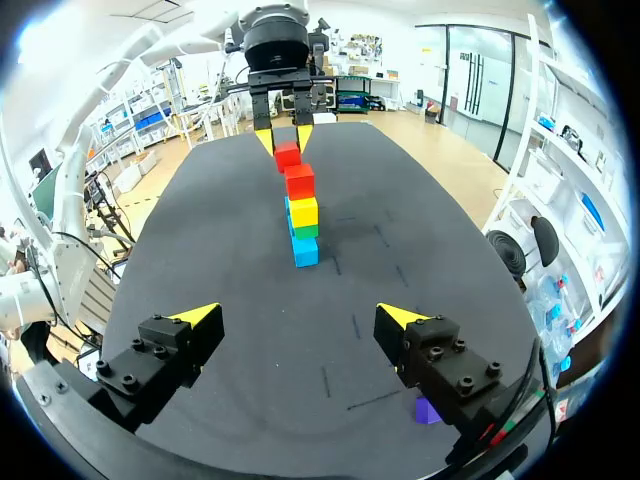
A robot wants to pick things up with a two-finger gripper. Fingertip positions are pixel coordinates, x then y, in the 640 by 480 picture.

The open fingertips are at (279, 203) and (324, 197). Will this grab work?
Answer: Yes

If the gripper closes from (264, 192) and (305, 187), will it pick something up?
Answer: No

